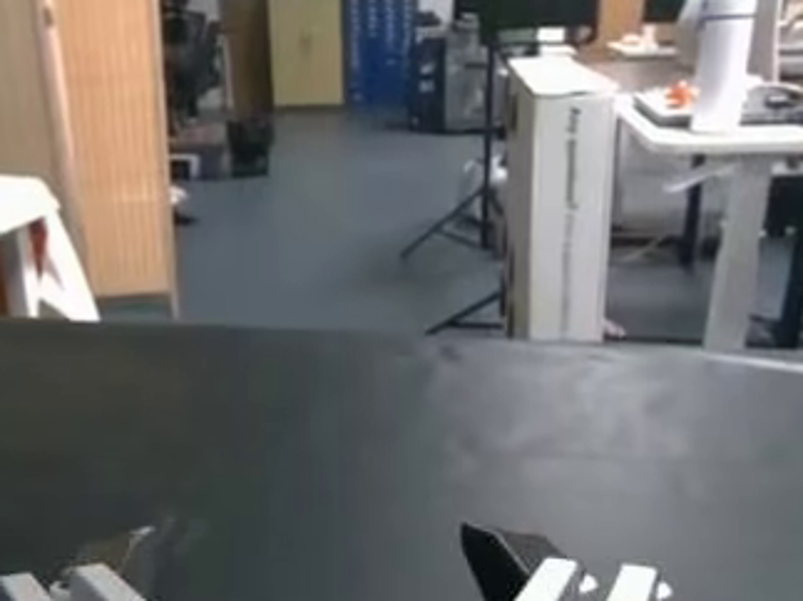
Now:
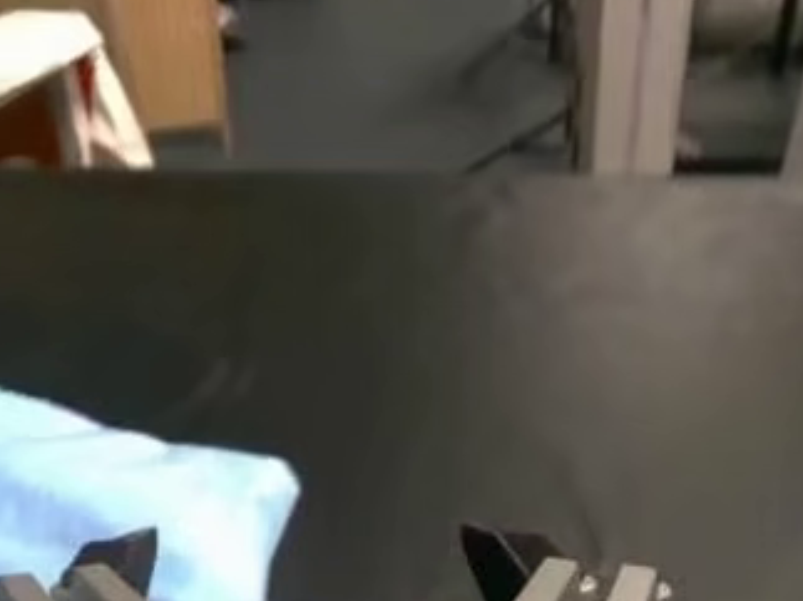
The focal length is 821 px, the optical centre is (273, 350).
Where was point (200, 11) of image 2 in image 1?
[154, 186]
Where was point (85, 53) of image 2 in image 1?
[40, 216]
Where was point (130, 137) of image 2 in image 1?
[79, 299]
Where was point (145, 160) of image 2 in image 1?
[93, 320]
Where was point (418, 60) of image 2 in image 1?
[359, 241]
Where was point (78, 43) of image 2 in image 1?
[34, 205]
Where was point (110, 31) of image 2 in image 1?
[66, 199]
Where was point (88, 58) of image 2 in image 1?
[42, 221]
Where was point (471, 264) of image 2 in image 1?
[418, 419]
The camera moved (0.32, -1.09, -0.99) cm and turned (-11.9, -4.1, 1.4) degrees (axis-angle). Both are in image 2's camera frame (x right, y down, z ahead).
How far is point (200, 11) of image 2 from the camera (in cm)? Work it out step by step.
In image 1: (154, 186)
Lens distortion: small
Corrected for the turn = (154, 186) rotated by (11.9, 4.1, -1.4) degrees = (201, 3)
Parallax in y = 3 - 11 = -8 px, too small to triangulate
Estimated depth ≈ 261.4 cm
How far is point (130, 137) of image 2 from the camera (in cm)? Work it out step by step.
In image 1: (79, 299)
Lens distortion: small
Corrected for the turn = (79, 299) rotated by (11.9, 4.1, -1.4) degrees = (131, 129)
Parallax in y = 129 - 137 = -8 px, too small to triangulate
Estimated depth ≈ 135.4 cm
